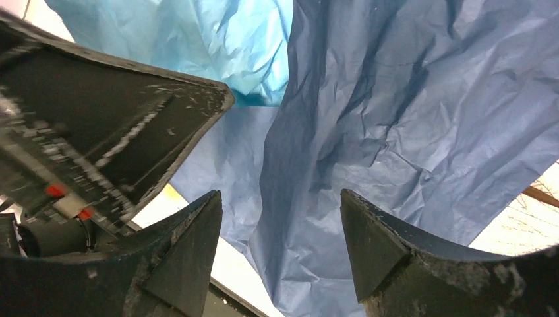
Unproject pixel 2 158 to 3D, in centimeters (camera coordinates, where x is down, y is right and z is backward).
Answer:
(-0.1, -8.9, -9.0)

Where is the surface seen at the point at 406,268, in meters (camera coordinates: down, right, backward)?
(0.027, 0.031, -0.071)

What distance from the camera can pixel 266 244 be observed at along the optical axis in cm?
26.1

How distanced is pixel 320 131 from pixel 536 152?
0.165 metres

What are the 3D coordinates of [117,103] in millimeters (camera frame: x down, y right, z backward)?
(-23, -64, -111)

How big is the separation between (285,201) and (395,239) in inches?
7.06

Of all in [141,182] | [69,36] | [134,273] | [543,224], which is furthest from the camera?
[69,36]

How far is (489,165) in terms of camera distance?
223 millimetres

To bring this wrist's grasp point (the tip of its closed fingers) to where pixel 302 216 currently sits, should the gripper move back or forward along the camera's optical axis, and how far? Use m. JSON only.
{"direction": "forward", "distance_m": 0.113}

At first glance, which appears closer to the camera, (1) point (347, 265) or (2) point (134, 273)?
(2) point (134, 273)

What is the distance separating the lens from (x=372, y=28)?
0.238 meters

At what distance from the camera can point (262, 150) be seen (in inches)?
10.24

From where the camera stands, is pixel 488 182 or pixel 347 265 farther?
pixel 347 265

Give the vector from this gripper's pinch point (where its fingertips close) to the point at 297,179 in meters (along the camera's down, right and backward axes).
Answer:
(-0.002, 0.014, -0.105)

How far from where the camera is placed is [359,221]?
0.372ft

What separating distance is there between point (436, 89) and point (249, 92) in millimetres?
158

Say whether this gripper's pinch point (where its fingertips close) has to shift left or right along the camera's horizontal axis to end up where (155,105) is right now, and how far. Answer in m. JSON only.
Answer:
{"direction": "left", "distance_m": 0.054}

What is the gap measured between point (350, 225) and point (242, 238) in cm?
17.2

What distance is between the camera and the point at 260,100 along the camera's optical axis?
0.264m

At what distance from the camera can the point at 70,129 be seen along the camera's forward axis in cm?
9.7

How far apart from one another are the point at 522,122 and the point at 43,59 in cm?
28.8

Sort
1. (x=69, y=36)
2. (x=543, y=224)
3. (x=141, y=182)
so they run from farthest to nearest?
(x=69, y=36), (x=543, y=224), (x=141, y=182)

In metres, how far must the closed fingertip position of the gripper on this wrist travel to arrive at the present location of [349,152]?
0.118

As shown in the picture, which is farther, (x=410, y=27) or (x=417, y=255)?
(x=410, y=27)

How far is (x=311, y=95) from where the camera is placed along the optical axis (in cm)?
24.4

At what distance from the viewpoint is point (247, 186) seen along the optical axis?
10.74 inches
